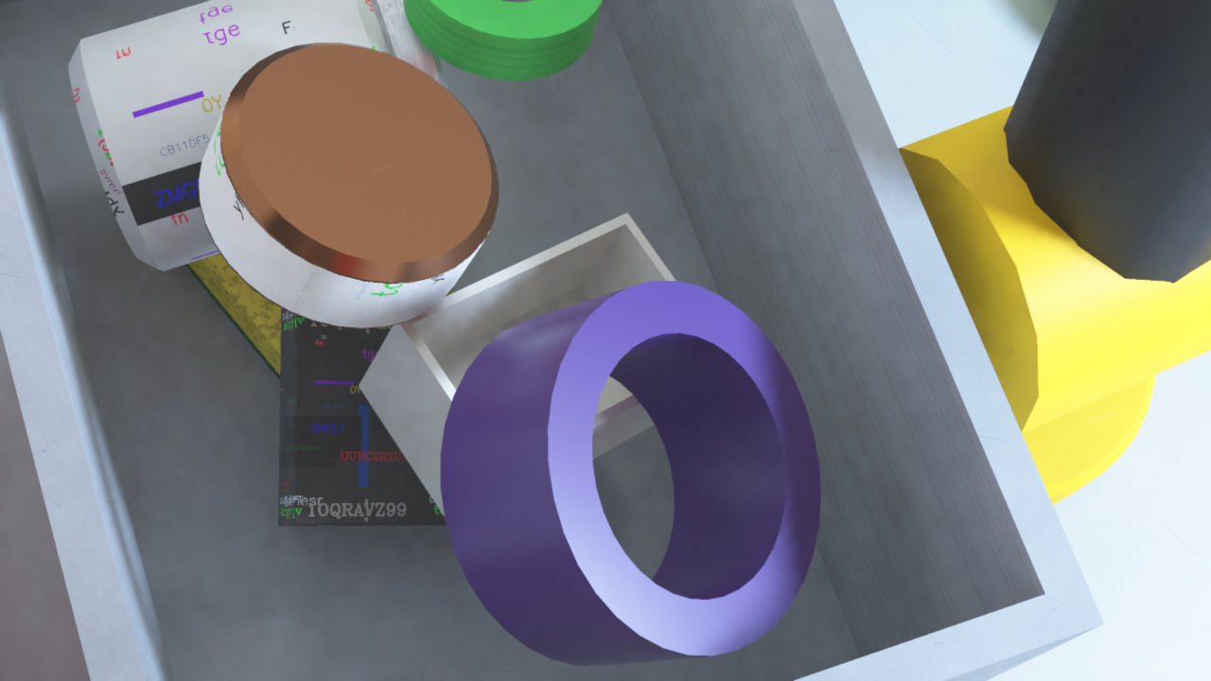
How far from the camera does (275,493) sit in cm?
63.0

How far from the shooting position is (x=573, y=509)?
462 millimetres

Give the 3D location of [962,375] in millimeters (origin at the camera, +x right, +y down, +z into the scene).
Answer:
(102, 10, 500)

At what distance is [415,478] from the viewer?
59.1cm

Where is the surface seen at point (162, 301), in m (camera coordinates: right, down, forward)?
(-0.164, -0.015, 0.649)

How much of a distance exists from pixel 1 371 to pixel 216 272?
0.294 feet

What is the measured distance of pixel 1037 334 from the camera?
51.8 centimetres

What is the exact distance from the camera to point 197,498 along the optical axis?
0.625 meters

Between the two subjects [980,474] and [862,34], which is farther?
[862,34]

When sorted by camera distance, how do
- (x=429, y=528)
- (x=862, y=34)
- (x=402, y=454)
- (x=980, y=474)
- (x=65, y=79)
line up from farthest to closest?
1. (x=862, y=34)
2. (x=65, y=79)
3. (x=429, y=528)
4. (x=402, y=454)
5. (x=980, y=474)

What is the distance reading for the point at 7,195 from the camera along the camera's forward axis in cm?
47.8

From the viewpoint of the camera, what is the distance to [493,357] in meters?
0.502

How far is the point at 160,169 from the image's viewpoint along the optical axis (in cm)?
55.1

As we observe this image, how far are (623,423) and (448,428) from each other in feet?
0.286

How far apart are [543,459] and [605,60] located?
289 mm

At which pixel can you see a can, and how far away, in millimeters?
[347,185], 501 millimeters

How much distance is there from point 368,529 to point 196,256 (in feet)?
0.388

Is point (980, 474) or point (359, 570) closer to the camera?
point (980, 474)
